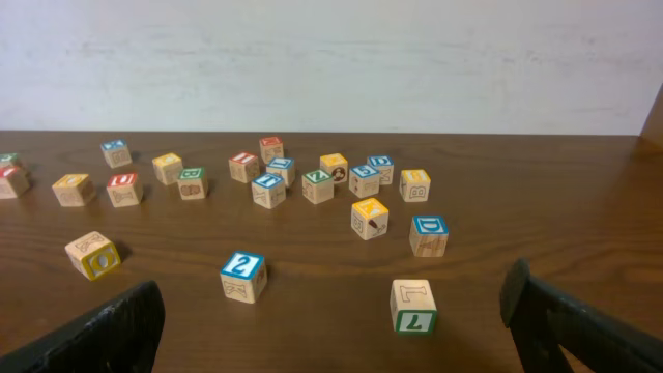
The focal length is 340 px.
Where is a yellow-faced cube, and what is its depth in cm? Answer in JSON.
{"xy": [90, 250], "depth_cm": 31.0}
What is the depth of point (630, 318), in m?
0.285
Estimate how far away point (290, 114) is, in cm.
60.6
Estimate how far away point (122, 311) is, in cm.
7.7
